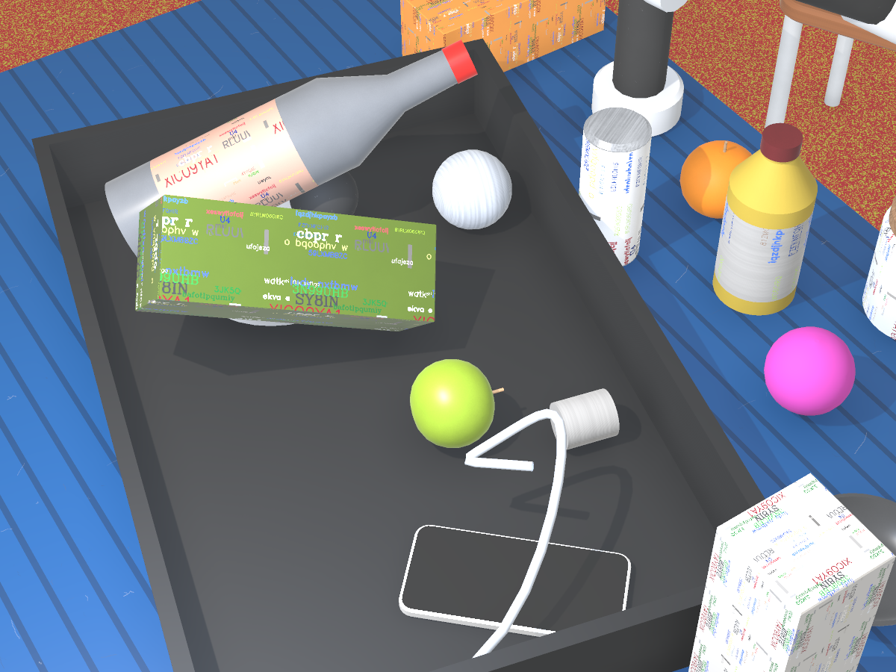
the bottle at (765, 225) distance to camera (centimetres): 118.7
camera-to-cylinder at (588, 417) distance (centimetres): 114.0
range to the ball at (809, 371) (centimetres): 113.9
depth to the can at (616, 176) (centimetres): 121.5
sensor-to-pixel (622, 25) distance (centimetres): 134.9
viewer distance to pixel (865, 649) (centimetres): 104.7
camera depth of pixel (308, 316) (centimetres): 116.9
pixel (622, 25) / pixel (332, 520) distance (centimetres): 51.6
